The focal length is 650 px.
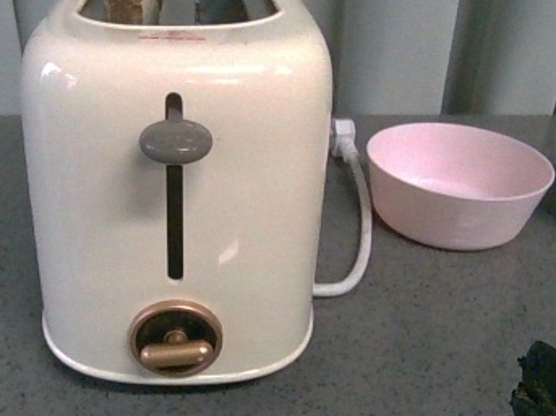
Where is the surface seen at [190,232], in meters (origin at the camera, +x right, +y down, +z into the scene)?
(-0.034, 0.009, 0.245)

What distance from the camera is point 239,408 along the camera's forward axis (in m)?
0.292

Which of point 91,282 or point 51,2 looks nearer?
point 91,282

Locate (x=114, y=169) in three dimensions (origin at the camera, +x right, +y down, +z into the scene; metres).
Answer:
(-0.059, -0.014, 0.230)

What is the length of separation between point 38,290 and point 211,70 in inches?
7.68

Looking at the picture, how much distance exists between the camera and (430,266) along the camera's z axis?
1.344ft

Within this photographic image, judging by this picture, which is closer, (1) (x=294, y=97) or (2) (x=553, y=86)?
(1) (x=294, y=97)

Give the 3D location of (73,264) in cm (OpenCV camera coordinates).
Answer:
(-8.2, 2.3, 25.1)

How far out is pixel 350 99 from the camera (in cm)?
63.7

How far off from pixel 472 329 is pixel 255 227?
165mm

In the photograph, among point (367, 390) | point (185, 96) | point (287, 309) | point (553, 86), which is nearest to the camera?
point (185, 96)

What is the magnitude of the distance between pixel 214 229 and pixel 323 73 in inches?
2.81

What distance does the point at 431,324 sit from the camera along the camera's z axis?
35.9 cm

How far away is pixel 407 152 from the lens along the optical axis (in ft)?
1.633

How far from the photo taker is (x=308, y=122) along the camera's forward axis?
0.244 metres

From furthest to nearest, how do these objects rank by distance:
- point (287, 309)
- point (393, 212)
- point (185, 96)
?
point (393, 212)
point (287, 309)
point (185, 96)

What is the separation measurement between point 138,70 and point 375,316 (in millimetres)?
202

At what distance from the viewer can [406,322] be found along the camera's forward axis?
0.358m

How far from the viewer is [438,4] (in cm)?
58.6

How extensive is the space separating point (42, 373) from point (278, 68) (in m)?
0.183

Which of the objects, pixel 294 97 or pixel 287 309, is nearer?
pixel 294 97

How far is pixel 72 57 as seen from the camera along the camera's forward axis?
0.224 m

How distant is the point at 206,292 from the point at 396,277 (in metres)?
0.168
